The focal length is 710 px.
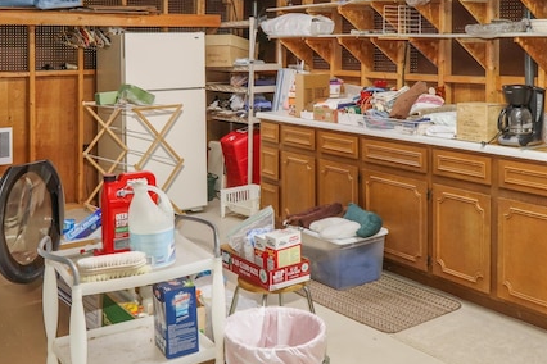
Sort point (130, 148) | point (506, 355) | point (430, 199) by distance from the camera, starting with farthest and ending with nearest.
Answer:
point (130, 148) > point (430, 199) > point (506, 355)

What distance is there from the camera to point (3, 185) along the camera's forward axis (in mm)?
3694

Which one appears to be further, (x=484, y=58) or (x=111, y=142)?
(x=111, y=142)

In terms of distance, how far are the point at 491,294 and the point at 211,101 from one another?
4082 millimetres

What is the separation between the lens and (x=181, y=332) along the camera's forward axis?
8.25ft

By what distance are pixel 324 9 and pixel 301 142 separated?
51.9 inches

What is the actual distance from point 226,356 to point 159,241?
521 millimetres

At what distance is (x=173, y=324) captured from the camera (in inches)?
98.1

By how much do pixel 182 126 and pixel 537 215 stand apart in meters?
3.59

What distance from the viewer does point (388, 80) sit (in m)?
5.54

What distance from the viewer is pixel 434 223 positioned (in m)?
4.29

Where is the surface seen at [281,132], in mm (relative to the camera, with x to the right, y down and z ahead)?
(66, -383, 5518)

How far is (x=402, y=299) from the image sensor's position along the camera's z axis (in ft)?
14.0

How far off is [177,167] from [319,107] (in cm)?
166

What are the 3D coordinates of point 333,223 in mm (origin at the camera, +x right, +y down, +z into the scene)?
(378, 263, 4499)

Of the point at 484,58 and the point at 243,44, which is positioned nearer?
the point at 484,58

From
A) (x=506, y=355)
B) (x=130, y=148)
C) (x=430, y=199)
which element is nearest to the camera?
(x=506, y=355)

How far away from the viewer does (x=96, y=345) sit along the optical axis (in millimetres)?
2671

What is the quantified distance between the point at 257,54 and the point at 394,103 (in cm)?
272

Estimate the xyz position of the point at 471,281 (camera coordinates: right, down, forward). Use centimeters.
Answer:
(115, 58, 409)

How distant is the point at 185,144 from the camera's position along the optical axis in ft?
21.2

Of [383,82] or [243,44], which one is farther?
[243,44]

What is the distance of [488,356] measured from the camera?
11.4ft
